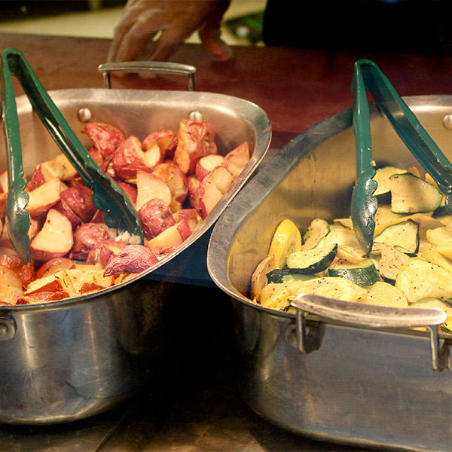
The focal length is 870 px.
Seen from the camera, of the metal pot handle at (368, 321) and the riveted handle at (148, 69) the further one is the riveted handle.
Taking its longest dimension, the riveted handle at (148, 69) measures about 11.9 centimetres.
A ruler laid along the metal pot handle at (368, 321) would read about 10.4 centimetres.
